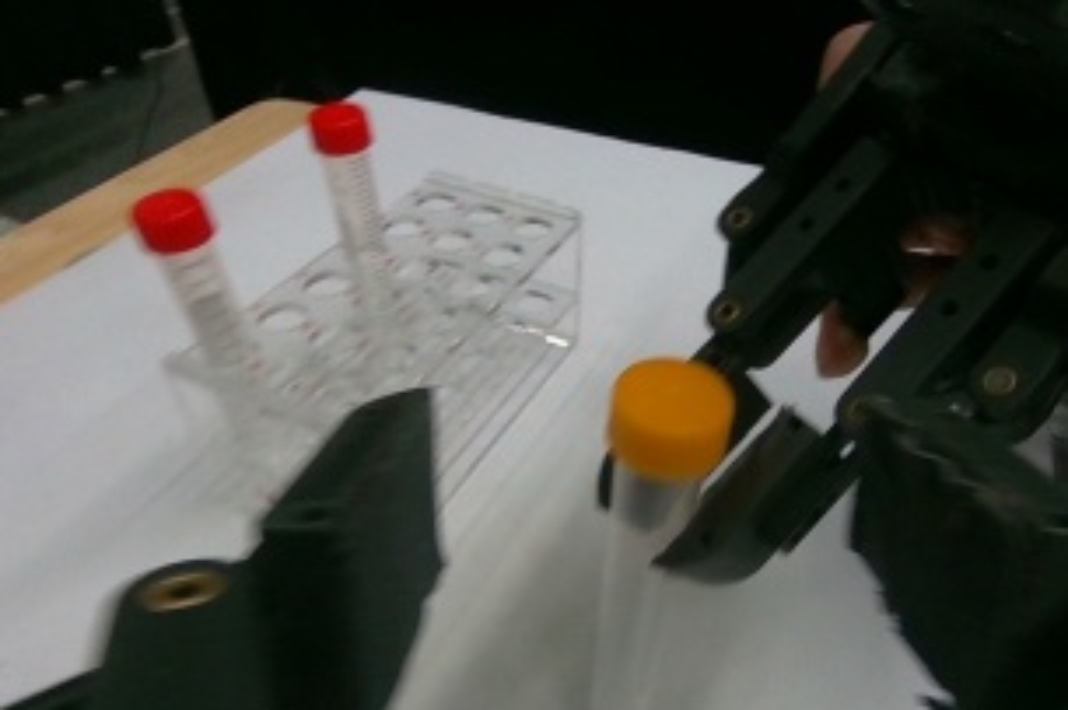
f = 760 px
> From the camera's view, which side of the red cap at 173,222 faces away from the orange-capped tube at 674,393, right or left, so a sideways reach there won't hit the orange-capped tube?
Left
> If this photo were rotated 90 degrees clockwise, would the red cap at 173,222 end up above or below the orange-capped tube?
Above
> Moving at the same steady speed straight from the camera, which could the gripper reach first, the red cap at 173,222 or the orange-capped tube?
The orange-capped tube
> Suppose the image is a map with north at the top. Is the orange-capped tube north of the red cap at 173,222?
No
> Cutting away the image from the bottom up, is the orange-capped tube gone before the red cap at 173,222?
Yes
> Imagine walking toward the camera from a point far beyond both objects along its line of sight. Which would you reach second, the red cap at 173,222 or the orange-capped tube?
The orange-capped tube
